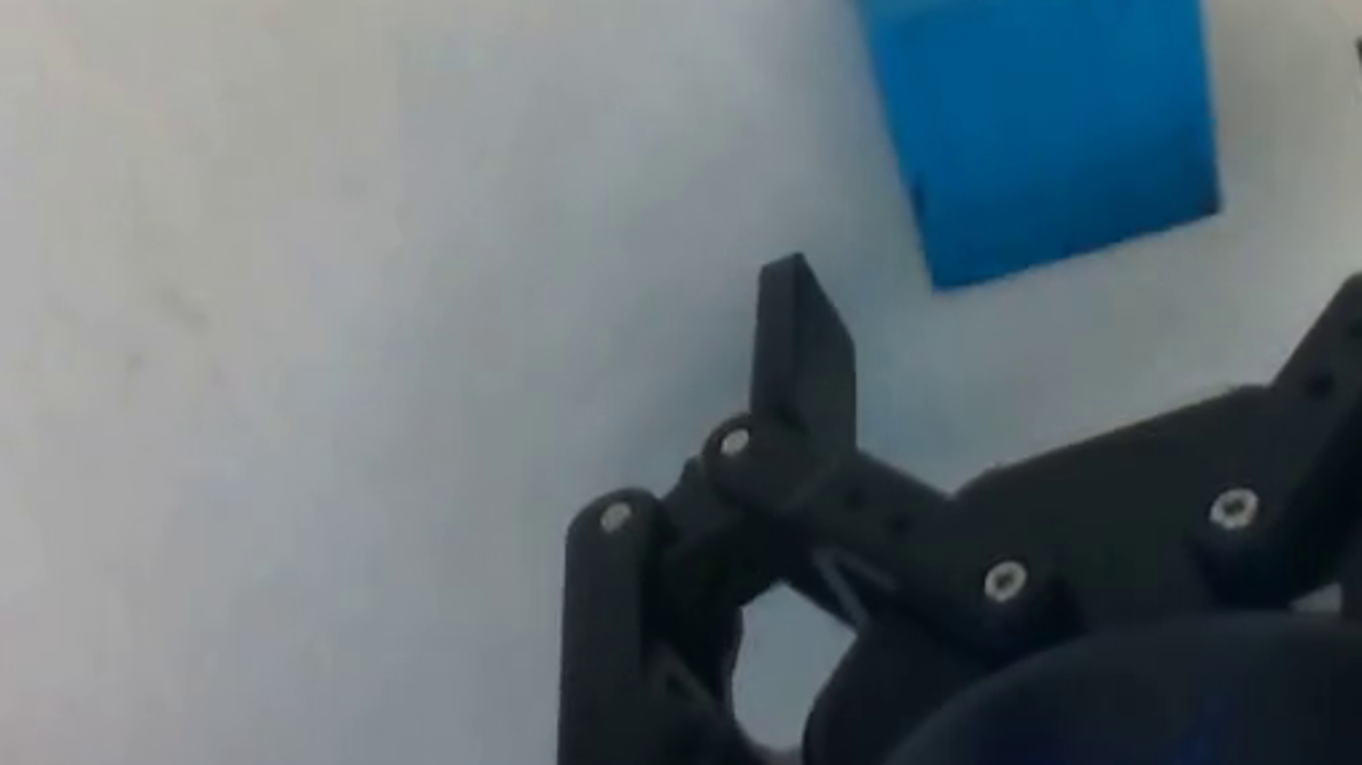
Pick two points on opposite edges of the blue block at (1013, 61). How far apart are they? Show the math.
Actual size ≈ 4.8 cm
Endpoints: (883, 99), (1199, 9)
Apparent size = √((1199 − 883)² + (99 − 9)²) = 329 px
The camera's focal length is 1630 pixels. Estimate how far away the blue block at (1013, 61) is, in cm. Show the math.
Depth = focal length × actual size ÷ apparent size = 1630 × 4.8 ÷ 329 = 23.8 cm
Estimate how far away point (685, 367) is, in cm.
32.8
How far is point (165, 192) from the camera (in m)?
0.290
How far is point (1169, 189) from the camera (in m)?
0.260
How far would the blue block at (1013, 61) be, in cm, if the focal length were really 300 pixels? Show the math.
Depth = focal length × actual size ÷ apparent size = 300 × 4.8 ÷ 329 = 4.4 cm
